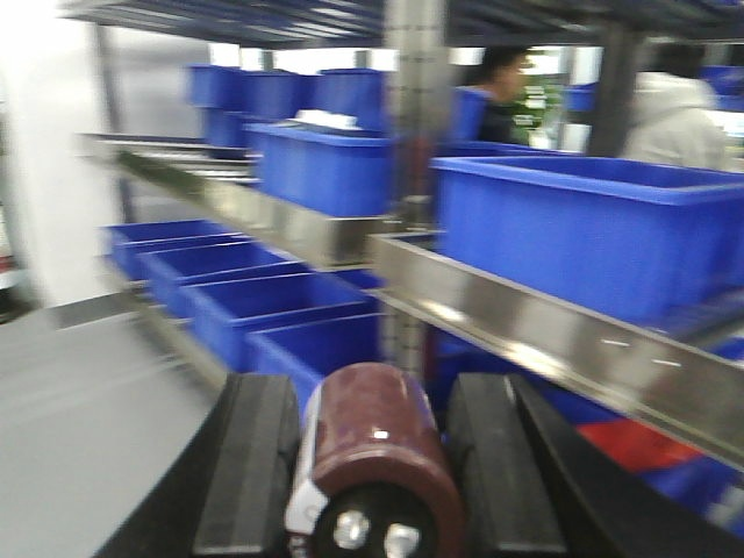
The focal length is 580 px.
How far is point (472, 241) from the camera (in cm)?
86.1
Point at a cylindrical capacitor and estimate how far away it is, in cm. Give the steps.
Pixel: (378, 446)
Opposite edges: (298, 459), (445, 459)
Size in pixels = 445 − 298 = 147 px
Real size ≈ 2.5 cm
Depth = focal length × real size / size in pixels = 580 × 2.5 / 147 = 9.9 cm
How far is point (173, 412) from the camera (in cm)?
184.0
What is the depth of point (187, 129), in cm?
262.5
